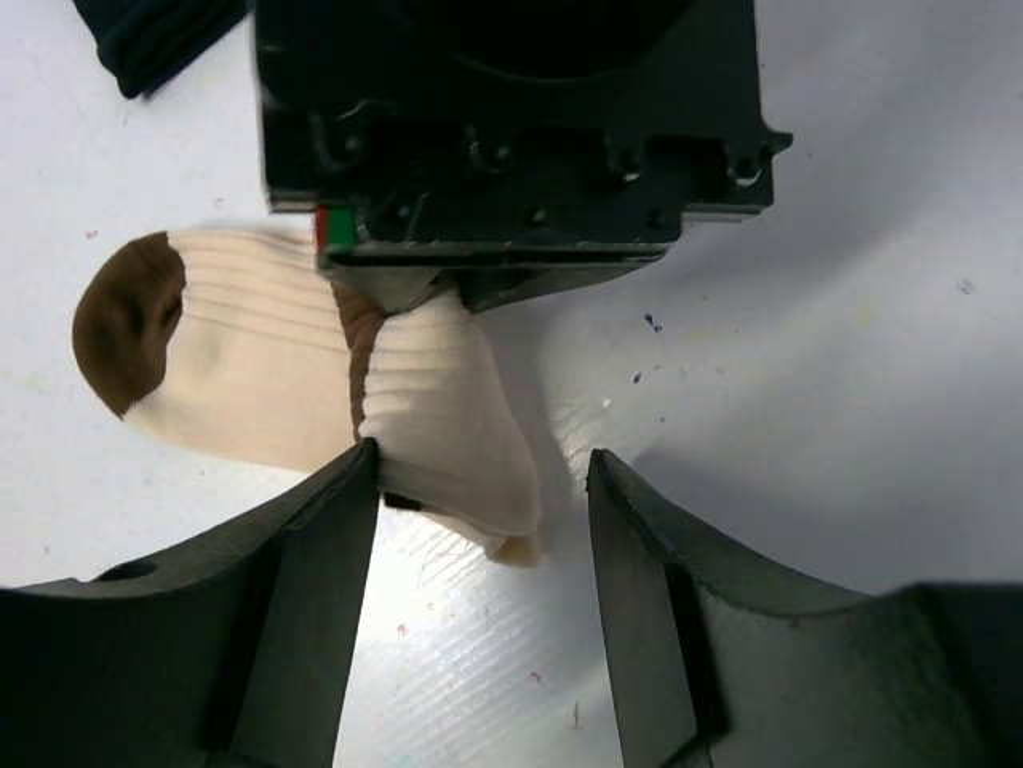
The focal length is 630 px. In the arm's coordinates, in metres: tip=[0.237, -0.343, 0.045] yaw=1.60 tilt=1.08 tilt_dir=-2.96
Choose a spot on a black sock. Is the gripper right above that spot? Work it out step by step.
Black sock: pixel (147, 39)
Going straight down, the gripper lands at: (494, 464)
Offset right in the picture ≈ -0.140 m
Offset up in the picture ≈ 0.159 m
Picture right, in the arm's axes = (cos(yaw), sin(yaw)) = (cos(1.60), sin(1.60)) = (-0.029, 1.000)
Picture up, in the arm's axes = (-sin(yaw), cos(yaw)) = (-1.000, -0.029)
Move = offset right * picture right + offset up * picture up = -0.140 * (-0.029, 1.000) + 0.159 * (-1.000, -0.029) = (-0.155, -0.145) m
New position = tip + move = (0.237, -0.343) + (-0.155, -0.145) = (0.082, -0.488) m
Length of the move = sqrt((-0.155)^2 + (-0.145)^2) = 0.212 m
Lined up (within 0.02 m)? 0.212 >= 0.02, so no
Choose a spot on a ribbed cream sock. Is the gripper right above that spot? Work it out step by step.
Ribbed cream sock: pixel (214, 340)
Going straight down, the gripper lands at: (494, 464)
Offset right in the picture ≈ -0.106 m
Offset up in the picture ≈ 0.044 m
Picture right, in the arm's axes = (cos(yaw), sin(yaw)) = (cos(1.60), sin(1.60)) = (-0.029, 1.000)
Picture up, in the arm's axes = (-sin(yaw), cos(yaw)) = (-1.000, -0.029)
Move = offset right * picture right + offset up * picture up = -0.106 * (-0.029, 1.000) + 0.044 * (-1.000, -0.029) = (-0.041, -0.107) m
New position = tip + move = (0.237, -0.343) + (-0.041, -0.107) = (0.196, -0.450) m
Length of the move = sqrt((-0.041)^2 + (-0.107)^2) = 0.115 m
Lined up (within 0.02 m)? 0.115 >= 0.02, so no
